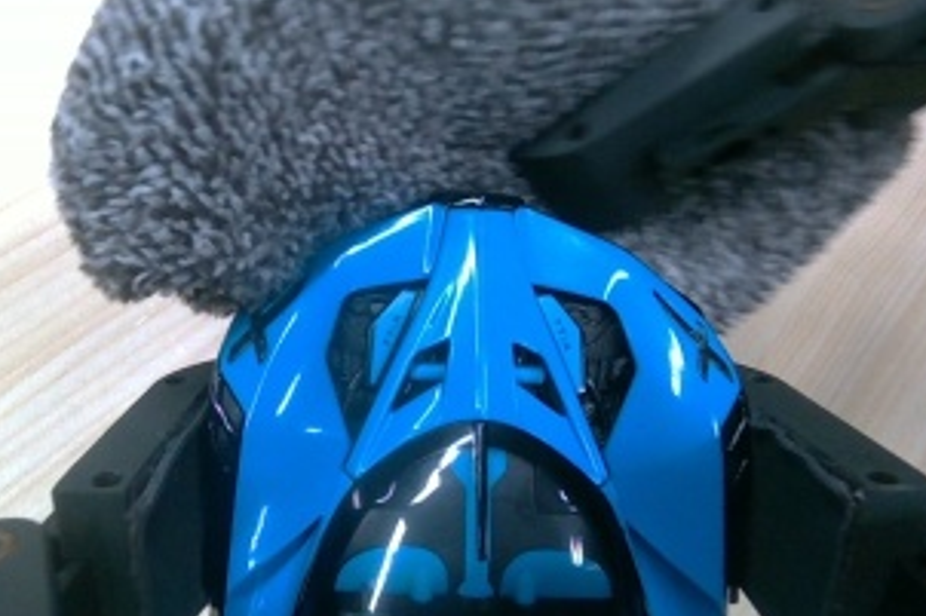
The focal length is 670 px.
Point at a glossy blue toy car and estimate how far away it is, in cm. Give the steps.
Position in the image: (479, 396)
Endpoints: (222, 462), (740, 462)
Span in pixels = 740 − 222 = 518 px
Real span ≈ 5.7 cm
Depth = focal length × real span ÷ span in pixels = 670 × 5.7 ÷ 518 = 7.4 cm
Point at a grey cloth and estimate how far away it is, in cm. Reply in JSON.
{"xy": [274, 111], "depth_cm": 8.5}
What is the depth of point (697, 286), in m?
0.107
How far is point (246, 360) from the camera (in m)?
0.073
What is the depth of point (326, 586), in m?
0.069
